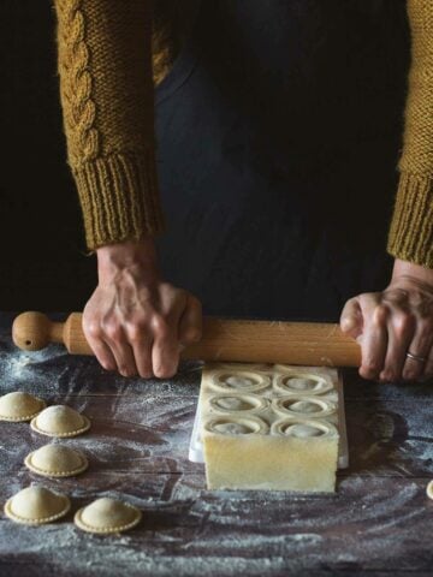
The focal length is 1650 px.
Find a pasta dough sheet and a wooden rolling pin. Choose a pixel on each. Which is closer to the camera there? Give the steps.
Pasta dough sheet: pixel (270, 427), depth ≈ 157.6 cm
Wooden rolling pin: pixel (217, 340), depth ≈ 174.2 cm
Comparison: 157.6 < 174.2
Closer to the camera: pasta dough sheet
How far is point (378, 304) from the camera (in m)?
1.708
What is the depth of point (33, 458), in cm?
158.3
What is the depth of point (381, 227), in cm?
204.8
